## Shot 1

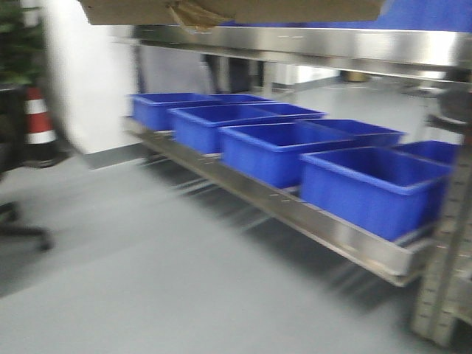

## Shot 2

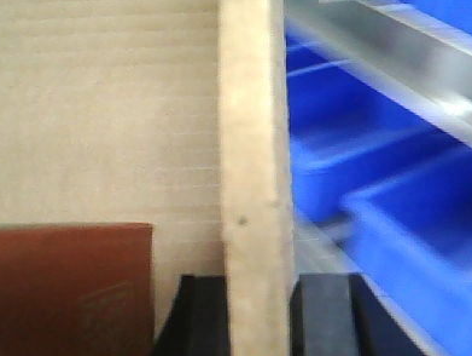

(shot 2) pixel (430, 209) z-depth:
102cm.
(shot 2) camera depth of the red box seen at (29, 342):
17cm.
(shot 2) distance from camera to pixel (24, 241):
17cm.
